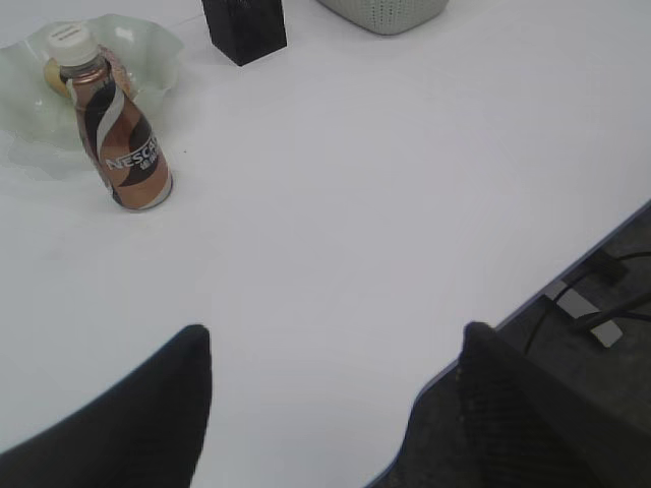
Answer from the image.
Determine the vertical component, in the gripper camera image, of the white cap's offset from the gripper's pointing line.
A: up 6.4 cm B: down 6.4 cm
A
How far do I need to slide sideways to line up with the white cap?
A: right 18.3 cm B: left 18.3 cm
B
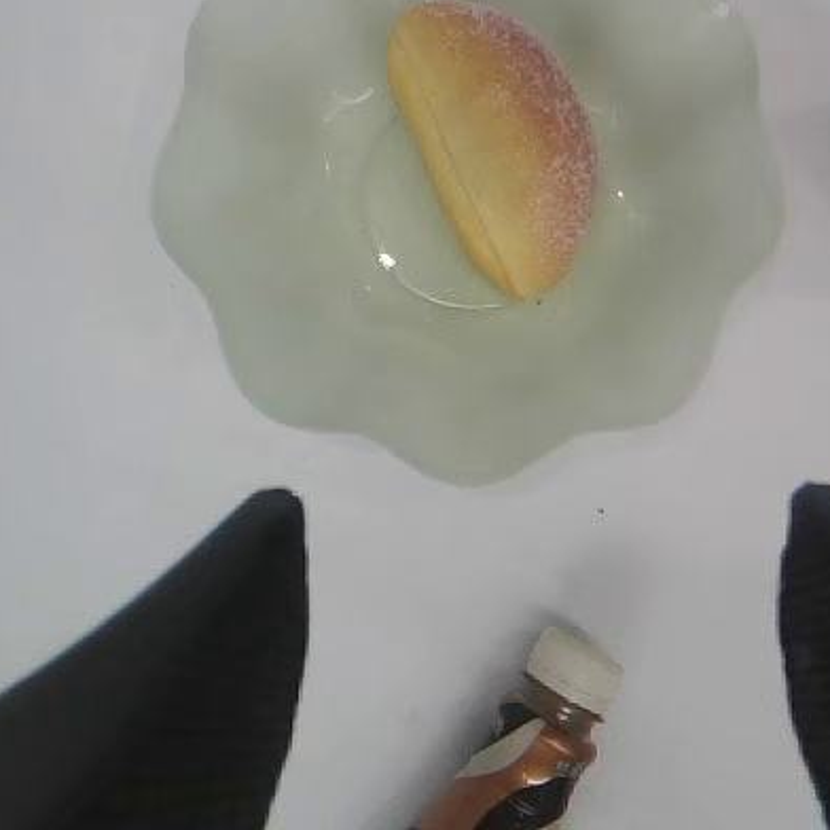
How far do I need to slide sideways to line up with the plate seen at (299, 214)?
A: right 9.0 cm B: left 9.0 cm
B
